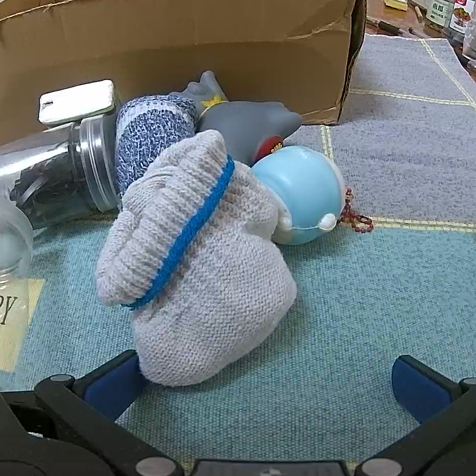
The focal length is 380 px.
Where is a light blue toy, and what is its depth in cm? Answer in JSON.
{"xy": [307, 186], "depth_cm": 16.2}
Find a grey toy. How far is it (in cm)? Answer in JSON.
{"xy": [252, 128], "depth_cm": 19.0}
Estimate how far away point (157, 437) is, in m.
0.133
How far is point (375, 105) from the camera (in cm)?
27.8
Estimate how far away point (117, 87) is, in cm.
21.3
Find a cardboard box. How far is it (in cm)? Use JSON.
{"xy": [270, 17], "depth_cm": 18.4}
